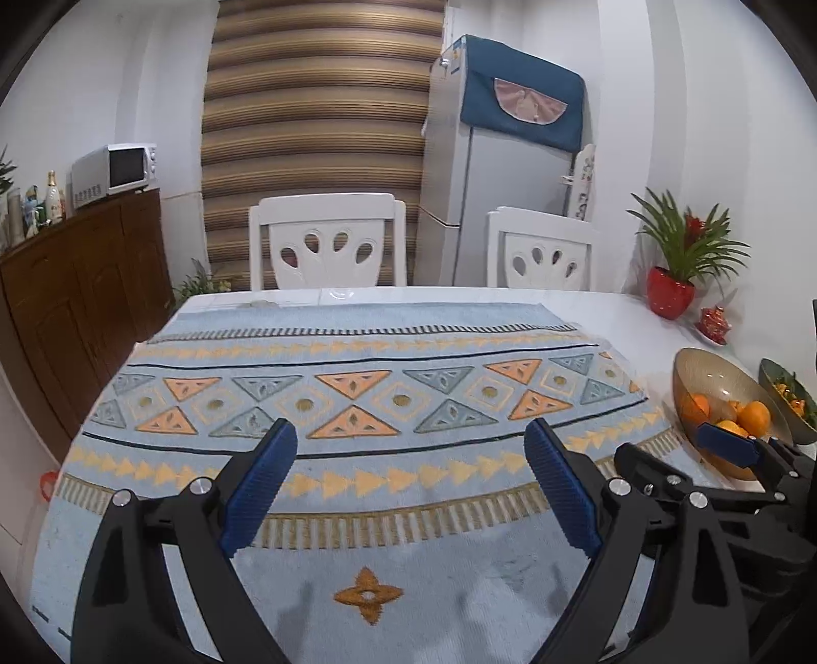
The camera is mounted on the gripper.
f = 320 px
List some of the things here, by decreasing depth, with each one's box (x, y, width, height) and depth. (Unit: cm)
gray refrigerator: [414, 36, 170, 251], 94.9 cm
white chair: [487, 207, 112, 83], 76.4 cm
white chair: [249, 193, 157, 98], 69.5 cm
blue patterned tablecloth: [29, 304, 667, 360], 21.2 cm

